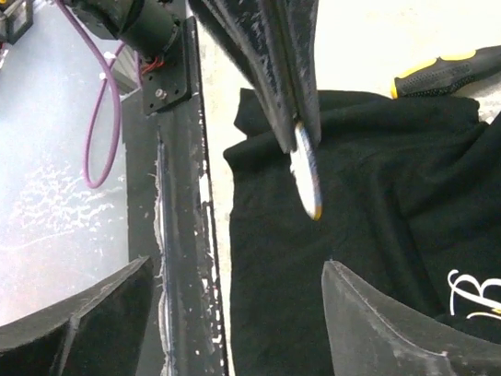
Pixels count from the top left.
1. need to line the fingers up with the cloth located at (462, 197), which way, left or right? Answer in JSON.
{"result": "right"}
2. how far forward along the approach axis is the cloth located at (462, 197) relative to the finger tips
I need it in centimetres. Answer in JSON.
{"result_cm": 11.4}
